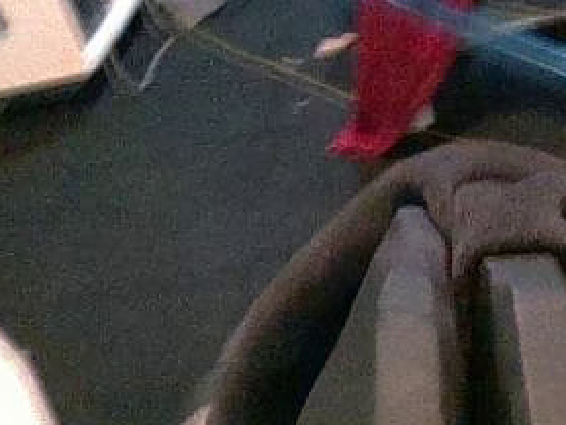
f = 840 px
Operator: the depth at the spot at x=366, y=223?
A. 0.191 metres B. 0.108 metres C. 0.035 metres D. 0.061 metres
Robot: B
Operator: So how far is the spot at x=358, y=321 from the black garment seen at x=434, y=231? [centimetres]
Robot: 1.9 centimetres
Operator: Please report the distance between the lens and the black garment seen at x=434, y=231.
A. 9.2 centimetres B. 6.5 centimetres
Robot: A
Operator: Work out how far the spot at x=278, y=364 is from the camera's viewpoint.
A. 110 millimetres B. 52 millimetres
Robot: A
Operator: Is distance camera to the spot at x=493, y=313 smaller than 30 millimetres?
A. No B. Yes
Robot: A
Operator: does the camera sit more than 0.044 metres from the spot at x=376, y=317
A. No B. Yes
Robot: B
